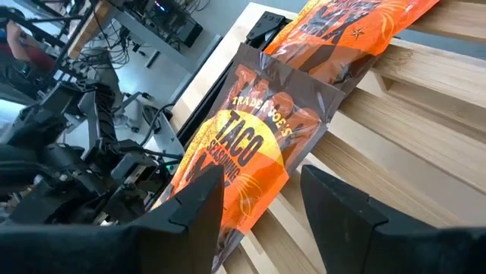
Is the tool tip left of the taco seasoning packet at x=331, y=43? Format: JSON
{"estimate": true}
